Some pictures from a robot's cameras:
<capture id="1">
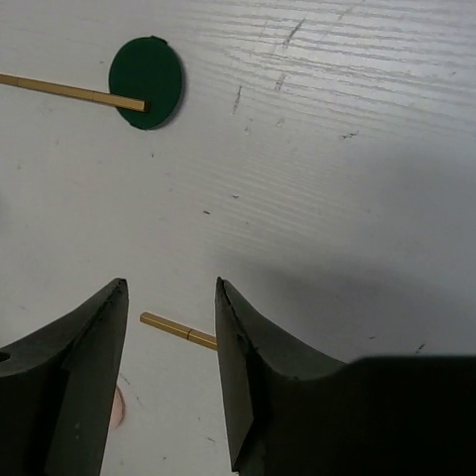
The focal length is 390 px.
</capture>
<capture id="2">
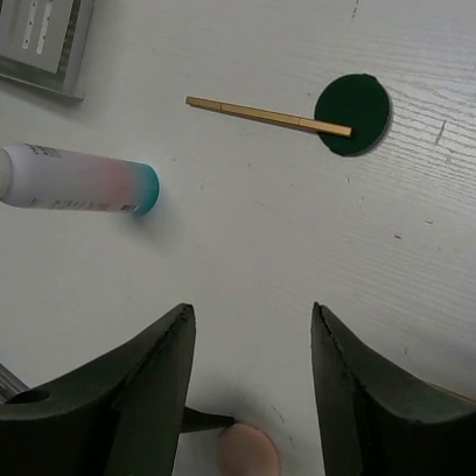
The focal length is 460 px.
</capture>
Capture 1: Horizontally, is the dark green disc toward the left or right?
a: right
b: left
b
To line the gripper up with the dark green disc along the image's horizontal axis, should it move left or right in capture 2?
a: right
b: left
a
